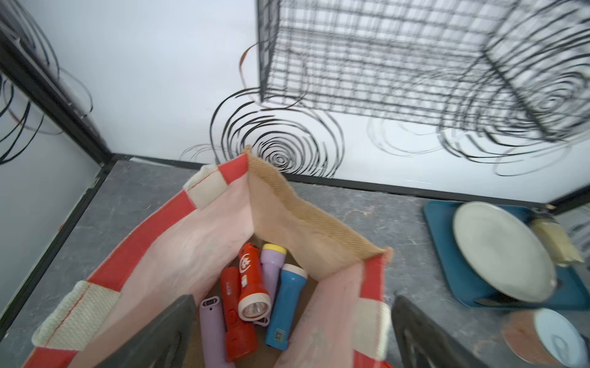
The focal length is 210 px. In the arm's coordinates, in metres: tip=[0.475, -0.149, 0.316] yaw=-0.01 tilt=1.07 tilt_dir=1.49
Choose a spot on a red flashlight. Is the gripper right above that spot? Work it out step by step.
Red flashlight: pixel (255, 299)
Spot straight below the gripper: (272, 325)
Offset right in the picture ≈ -0.028 m
Offset up in the picture ≈ 0.027 m
Picture right, in the arm's axes = (cos(yaw), sin(yaw)) = (cos(-0.01), sin(-0.01)) = (1.000, -0.010)
Picture up, in the arm's axes = (-sin(yaw), cos(yaw)) = (0.010, 1.000)
Move = offset right × picture right + offset up × picture up = -0.028 × (1.000, -0.010) + 0.027 × (0.010, 1.000) = (-0.028, 0.027) m
Target = tip + move = (0.475, -0.149) + (-0.028, 0.027) = (0.447, -0.122) m
Length of the move = √((-0.028)² + 0.027²) = 0.039 m
Lined up (within 0.02 m)? 0.039 ≥ 0.02, so no
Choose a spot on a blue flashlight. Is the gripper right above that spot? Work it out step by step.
Blue flashlight: pixel (293, 275)
Spot straight below the gripper: (272, 325)
Offset right in the picture ≈ 0.031 m
Offset up in the picture ≈ 0.066 m
Picture right, in the arm's axes = (cos(yaw), sin(yaw)) = (cos(-0.01), sin(-0.01)) = (1.000, -0.010)
Picture up, in the arm's axes = (-sin(yaw), cos(yaw)) = (0.010, 1.000)
Move = offset right × picture right + offset up × picture up = 0.031 × (1.000, -0.010) + 0.066 × (0.010, 1.000) = (0.032, 0.066) m
Target = tip + move = (0.475, -0.149) + (0.032, 0.066) = (0.507, -0.083) m
Length of the move = √(0.032² + 0.066²) = 0.073 m
Lined up (within 0.02 m)? 0.073 ≥ 0.02, so no
